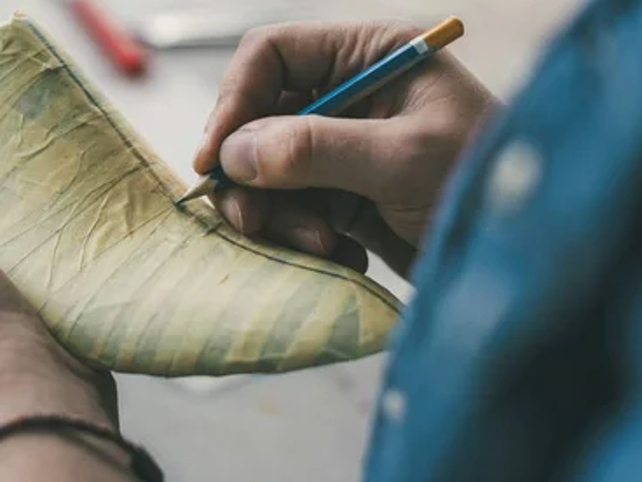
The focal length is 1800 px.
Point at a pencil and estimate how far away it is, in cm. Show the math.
Location: (358, 88)
Edges: (177, 203), (459, 21)
Size in pixels = √((459 - 177)² + (203 - 21)²) = 336 px
Real size ≈ 13.1 cm
Distance from the camera = focal length · real size / size in pixels = 1800 · 13.1 / 336 = 70.2 cm
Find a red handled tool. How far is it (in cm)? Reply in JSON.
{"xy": [89, 14], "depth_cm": 106.4}
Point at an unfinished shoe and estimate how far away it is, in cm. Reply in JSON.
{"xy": [47, 196], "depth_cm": 67.4}
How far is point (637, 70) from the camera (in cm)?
46.6
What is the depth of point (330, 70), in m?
0.747
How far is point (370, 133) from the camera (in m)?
0.677
